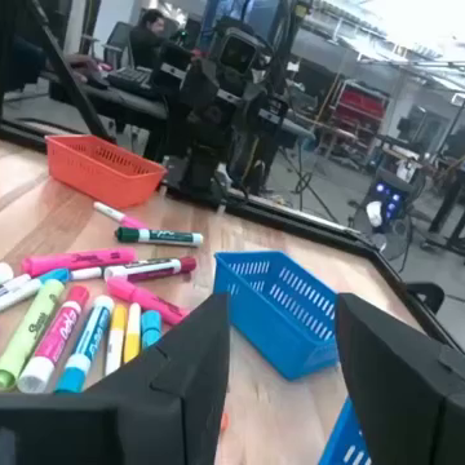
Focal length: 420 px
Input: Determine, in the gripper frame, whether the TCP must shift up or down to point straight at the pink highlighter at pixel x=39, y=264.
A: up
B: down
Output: B
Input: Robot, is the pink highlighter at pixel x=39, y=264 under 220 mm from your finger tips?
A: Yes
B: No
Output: B
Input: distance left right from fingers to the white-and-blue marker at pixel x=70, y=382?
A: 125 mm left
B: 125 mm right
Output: A
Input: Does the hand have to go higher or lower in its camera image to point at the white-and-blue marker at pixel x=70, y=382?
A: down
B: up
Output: A
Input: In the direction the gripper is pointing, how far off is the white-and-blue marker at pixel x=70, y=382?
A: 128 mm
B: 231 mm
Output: A
